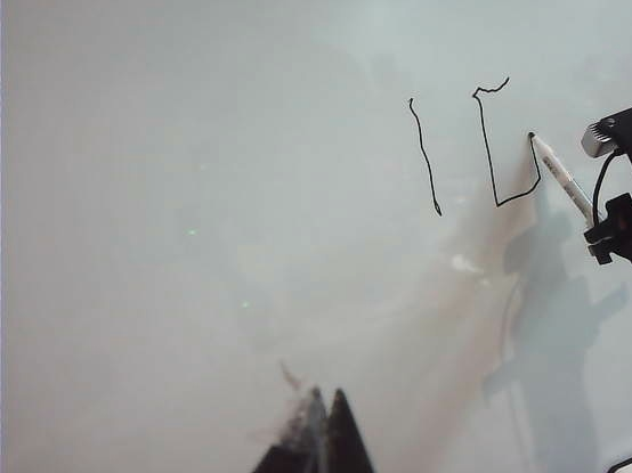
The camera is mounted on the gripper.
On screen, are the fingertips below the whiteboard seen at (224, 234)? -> yes
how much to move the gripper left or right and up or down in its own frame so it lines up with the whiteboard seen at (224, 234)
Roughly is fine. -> 14 centimeters to the left, 20 centimeters down
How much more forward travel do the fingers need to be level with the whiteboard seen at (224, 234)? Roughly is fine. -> 36 centimeters
